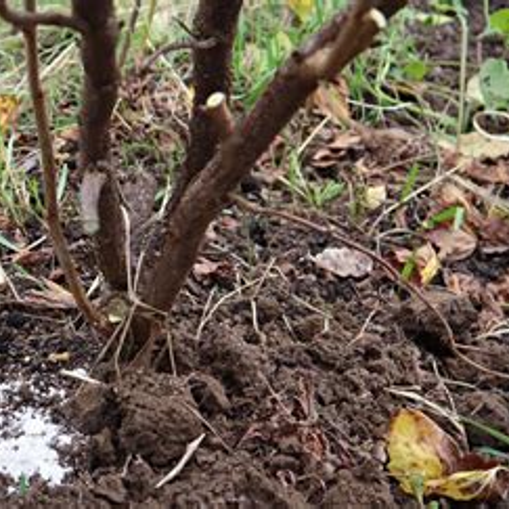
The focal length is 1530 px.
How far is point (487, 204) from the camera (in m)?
1.430
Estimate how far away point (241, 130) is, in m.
1.030
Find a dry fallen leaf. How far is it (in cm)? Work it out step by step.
Pixel: (436, 461)
Endpoints: (388, 434), (497, 493)
Size in pixels = √((497 − 388)² + (493 − 434)²) = 124 px
Actual size ≈ 9.1 cm
Depth = focal length × actual size / size in pixels = 1530 × 9.1 / 124 = 112.3 cm
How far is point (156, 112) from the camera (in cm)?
154.8
